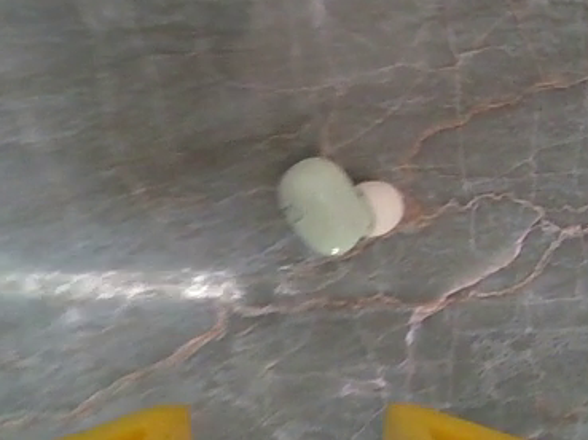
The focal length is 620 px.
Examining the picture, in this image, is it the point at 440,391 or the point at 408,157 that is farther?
the point at 440,391

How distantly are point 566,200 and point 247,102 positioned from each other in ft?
0.266

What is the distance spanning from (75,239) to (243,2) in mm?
61

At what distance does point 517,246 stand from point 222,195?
0.073 metres

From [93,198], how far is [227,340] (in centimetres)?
4.6

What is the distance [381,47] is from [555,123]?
1.82 inches

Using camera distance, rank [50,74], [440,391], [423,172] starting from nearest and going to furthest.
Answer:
[50,74] < [423,172] < [440,391]

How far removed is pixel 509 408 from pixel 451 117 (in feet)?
0.276

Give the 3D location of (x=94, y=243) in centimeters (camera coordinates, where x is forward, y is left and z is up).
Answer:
(13.4, 4.3, -0.5)

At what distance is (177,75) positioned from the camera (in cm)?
12.4

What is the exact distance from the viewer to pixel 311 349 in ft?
0.501

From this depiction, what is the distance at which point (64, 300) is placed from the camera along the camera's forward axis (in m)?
0.137

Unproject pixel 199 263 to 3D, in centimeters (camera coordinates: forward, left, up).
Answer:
(14.0, 2.1, -1.0)

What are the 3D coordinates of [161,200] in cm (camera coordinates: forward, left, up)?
(13.3, 2.8, 0.4)

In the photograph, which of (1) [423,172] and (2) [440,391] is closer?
(1) [423,172]

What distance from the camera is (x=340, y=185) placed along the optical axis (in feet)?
0.418

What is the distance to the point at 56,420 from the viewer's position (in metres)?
0.147

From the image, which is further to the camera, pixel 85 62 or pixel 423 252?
pixel 423 252

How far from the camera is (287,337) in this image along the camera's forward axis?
0.150 m

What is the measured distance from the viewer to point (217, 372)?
0.150m

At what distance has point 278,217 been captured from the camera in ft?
0.457

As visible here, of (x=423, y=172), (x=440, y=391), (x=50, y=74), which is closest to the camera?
(x=50, y=74)

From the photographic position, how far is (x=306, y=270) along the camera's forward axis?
0.145 metres
